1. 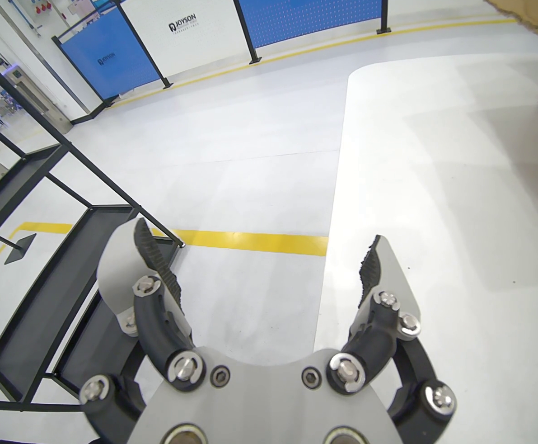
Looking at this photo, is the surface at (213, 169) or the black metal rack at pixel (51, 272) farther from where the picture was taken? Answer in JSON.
{"result": "surface at (213, 169)"}
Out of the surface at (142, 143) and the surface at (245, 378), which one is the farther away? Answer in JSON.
{"result": "surface at (142, 143)"}
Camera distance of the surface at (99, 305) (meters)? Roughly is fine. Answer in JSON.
{"result_m": 1.0}
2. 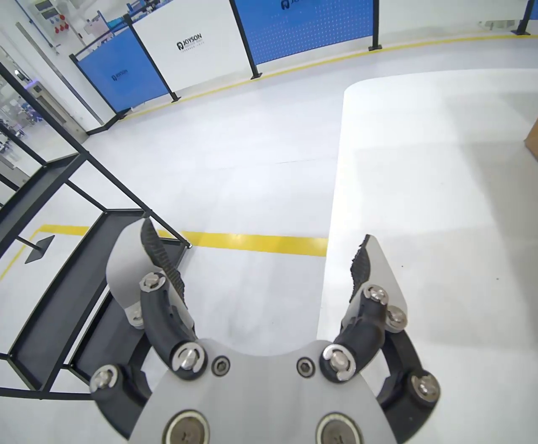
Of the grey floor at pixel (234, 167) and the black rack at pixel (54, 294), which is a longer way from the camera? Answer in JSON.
{"result": "grey floor"}
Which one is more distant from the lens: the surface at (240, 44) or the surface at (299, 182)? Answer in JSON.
{"result": "surface at (240, 44)"}
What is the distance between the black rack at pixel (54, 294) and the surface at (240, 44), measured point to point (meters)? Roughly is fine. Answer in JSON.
{"result_m": 2.9}
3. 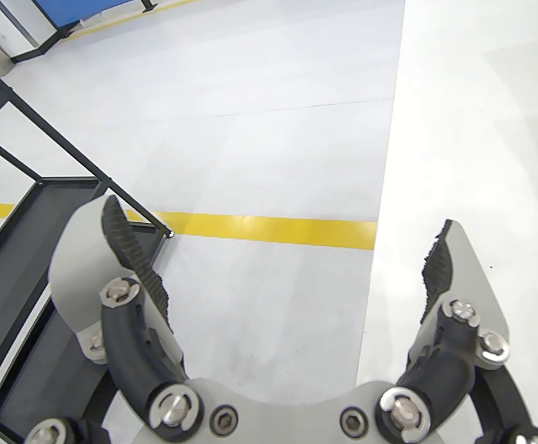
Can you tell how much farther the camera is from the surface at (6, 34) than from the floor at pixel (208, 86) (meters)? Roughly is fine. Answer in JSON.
{"result_m": 1.6}
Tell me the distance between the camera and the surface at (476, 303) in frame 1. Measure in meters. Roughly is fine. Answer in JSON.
{"result_m": 0.2}
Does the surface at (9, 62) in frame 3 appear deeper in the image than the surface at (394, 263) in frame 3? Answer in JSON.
{"result": true}
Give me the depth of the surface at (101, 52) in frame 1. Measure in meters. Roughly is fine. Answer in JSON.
{"result_m": 2.8}
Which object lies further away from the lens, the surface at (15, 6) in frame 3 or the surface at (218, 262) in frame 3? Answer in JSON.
{"result": "surface at (15, 6) in frame 3"}
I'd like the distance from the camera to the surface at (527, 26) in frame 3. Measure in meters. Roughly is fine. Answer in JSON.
{"result_m": 0.3}
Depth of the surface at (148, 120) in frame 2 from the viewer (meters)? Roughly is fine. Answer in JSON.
{"result_m": 2.8}
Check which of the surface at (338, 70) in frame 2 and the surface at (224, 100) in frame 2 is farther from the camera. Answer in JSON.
{"result": "surface at (224, 100) in frame 2"}
